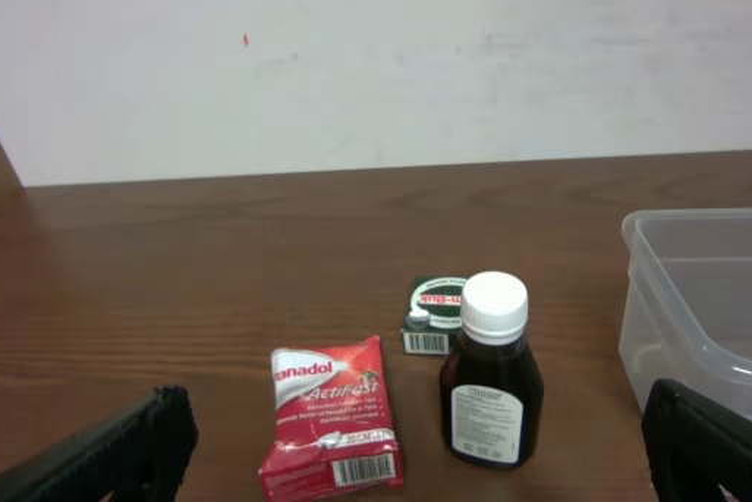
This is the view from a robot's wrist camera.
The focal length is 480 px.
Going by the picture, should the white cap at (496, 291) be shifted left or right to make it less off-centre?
left

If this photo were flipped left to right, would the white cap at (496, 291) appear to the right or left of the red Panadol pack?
left

